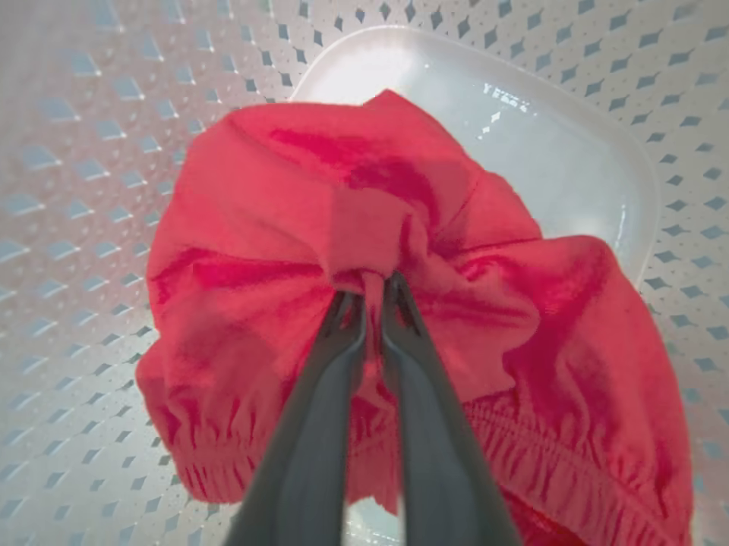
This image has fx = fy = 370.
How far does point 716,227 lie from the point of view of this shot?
143 mm
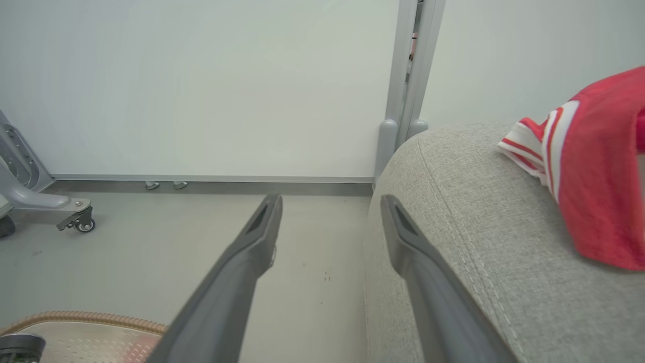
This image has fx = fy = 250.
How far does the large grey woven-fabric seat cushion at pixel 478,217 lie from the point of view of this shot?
165 mm
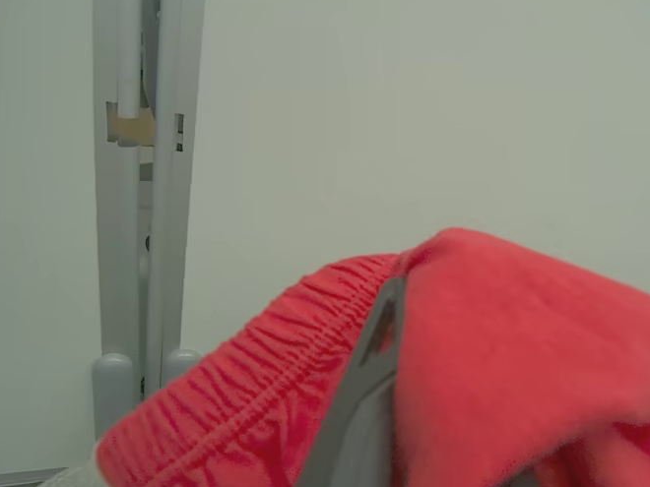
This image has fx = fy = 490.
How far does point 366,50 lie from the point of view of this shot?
479 mm
